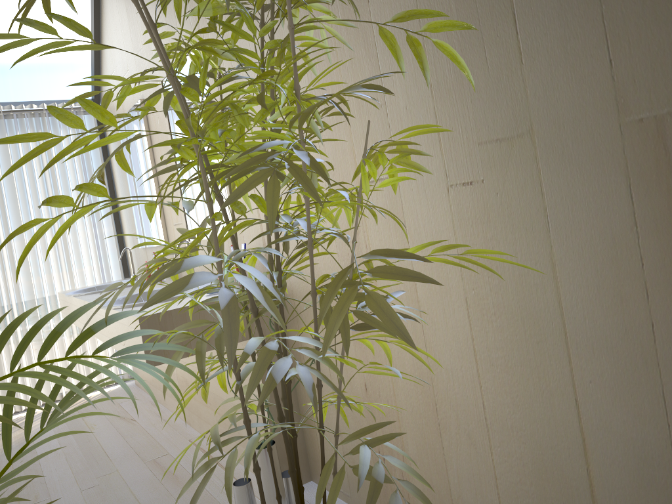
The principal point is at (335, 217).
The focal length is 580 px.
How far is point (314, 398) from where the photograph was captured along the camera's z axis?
0.77m

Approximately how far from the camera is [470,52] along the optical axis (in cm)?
125

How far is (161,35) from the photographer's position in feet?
3.50

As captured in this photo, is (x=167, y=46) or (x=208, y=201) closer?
(x=208, y=201)

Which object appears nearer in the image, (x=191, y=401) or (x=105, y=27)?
(x=191, y=401)

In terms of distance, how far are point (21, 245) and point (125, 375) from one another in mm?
1185

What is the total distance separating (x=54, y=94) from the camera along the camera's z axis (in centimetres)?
1340

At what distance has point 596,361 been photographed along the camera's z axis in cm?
110

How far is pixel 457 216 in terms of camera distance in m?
1.36

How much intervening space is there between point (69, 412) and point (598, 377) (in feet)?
3.03

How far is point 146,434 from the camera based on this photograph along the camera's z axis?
3110mm

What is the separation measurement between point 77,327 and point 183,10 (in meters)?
2.59

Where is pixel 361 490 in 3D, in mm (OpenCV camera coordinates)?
(86, 911, 1936)

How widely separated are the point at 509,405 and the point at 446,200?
1.60ft

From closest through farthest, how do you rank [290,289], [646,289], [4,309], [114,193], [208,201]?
[208,201], [646,289], [290,289], [4,309], [114,193]

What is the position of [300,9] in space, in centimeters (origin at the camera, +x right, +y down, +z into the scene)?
(-11, -64, 180)

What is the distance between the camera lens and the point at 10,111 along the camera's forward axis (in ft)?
13.1

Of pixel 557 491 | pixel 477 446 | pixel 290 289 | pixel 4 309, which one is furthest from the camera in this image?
pixel 4 309

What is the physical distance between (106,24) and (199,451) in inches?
110

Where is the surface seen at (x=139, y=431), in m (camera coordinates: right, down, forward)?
(-1.08, 1.17, 3.18)

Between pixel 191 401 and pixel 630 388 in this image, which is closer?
pixel 630 388

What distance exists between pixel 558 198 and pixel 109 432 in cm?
300

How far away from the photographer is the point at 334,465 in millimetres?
1024
